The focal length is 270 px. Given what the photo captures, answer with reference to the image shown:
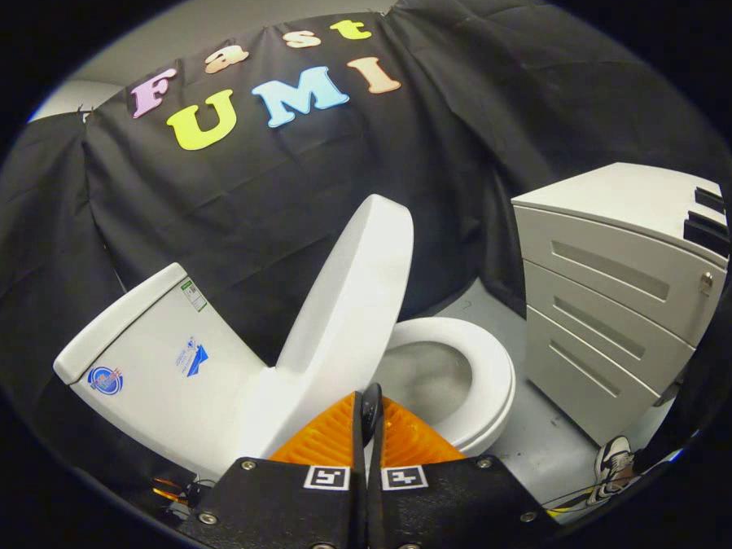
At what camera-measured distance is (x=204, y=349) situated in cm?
34.7

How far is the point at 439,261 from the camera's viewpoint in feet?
3.751

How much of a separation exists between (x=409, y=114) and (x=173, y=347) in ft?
4.048

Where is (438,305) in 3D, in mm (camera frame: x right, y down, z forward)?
(334, 160, 1191)

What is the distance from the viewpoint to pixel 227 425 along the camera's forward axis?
28.4 centimetres

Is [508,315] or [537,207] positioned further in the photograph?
[508,315]

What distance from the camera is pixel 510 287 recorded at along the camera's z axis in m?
1.061

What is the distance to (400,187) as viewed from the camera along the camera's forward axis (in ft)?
3.363

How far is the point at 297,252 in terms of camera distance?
0.986 meters

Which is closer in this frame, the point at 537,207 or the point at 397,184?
the point at 537,207

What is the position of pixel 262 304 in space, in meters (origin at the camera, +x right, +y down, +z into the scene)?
(-0.410, 0.132, 0.996)

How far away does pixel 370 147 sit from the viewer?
966 mm

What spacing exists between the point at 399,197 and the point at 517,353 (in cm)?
80.1

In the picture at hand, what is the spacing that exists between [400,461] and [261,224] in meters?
0.996

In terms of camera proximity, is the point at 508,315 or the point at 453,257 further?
the point at 453,257

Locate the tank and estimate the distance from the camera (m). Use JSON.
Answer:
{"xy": [159, 364], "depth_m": 0.250}

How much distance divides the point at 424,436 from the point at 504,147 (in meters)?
1.075

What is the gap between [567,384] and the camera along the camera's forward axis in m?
0.361
